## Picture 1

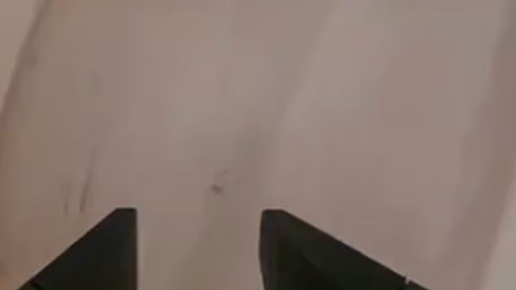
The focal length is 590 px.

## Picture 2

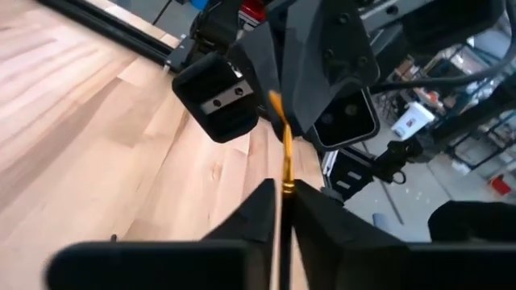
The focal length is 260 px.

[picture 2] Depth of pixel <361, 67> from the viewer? Close to 144 millimetres.
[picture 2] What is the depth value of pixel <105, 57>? Maybe 493 millimetres.
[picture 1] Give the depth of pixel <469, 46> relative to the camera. It's 169 millimetres away.
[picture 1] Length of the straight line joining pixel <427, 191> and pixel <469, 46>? It comes to 41 millimetres.
